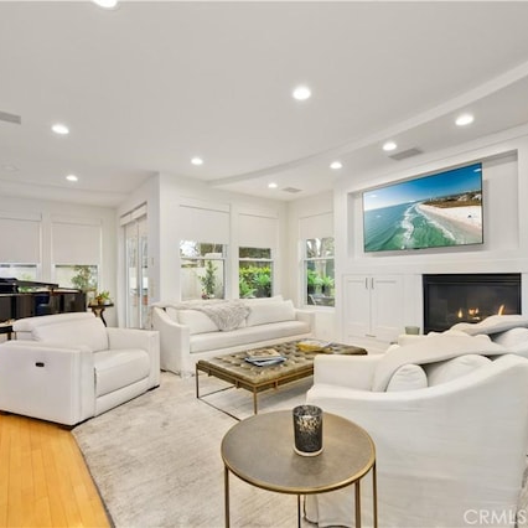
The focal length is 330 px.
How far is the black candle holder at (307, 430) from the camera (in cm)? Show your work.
Endpoints: (307, 404), (307, 456)
Physical size ≈ 19.1 cm
Size in the image = 456 − 404 = 52 px
Depth = focal length × physical size / size in the image = 330 × 19.1 / 52 = 121.2 cm
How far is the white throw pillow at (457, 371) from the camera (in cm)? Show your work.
Endpoints: (427, 376), (491, 359)
Physical size ≈ 30.4 cm
Size in the image = √((491 − 427)² + (376 − 359)²) = 66 px
Depth = focal length × physical size / size in the image = 330 × 30.4 / 66 = 152.0 cm
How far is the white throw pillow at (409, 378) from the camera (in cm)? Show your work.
Endpoints: (387, 385), (428, 382)
Physical size ≈ 18.8 cm
Size in the image = √((428 − 387)² + (385 − 382)²) = 41 px
Depth = focal length × physical size / size in the image = 330 × 18.8 / 41 = 151.3 cm
